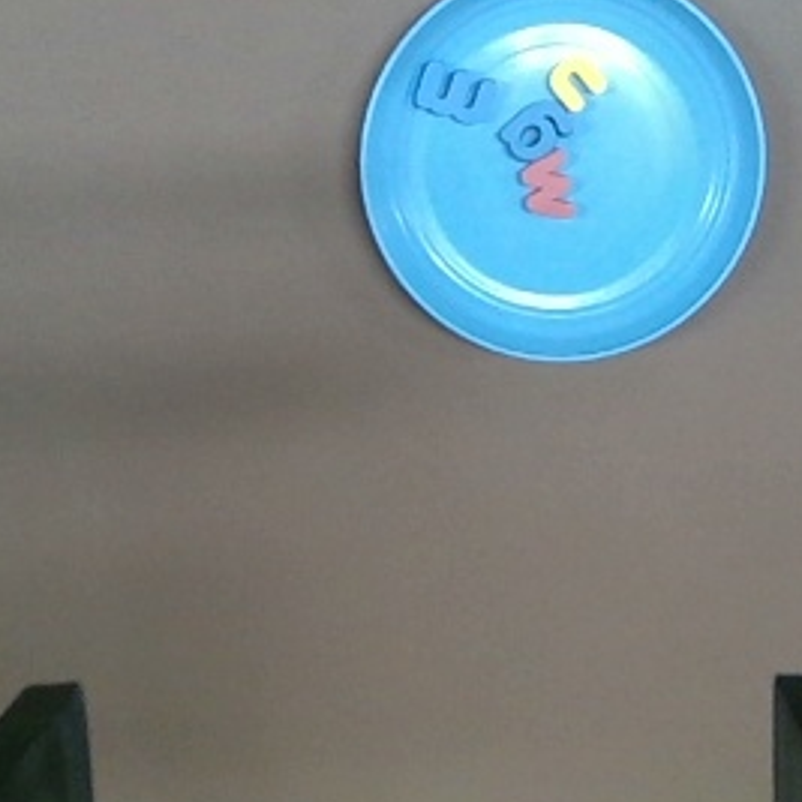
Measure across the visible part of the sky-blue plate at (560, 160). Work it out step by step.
Actual span ≈ 19.7 cm
Edges: (361, 160), (764, 160)
Span in the image = 764 - 361 = 403 px
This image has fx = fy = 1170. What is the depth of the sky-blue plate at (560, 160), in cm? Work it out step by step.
Distance = focal length * actual span / span in the image = 1170 * 19.7 / 403 = 57.2 cm
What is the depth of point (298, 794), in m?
0.670
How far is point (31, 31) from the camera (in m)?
0.569
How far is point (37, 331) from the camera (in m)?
0.603
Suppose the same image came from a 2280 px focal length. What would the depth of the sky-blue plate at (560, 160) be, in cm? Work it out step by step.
Distance = focal length * actual span / span in the image = 2280 * 19.7 / 403 = 111.5 cm
